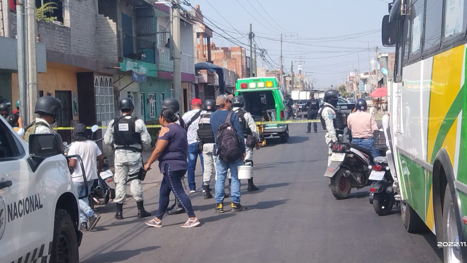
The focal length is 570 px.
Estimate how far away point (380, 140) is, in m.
8.867
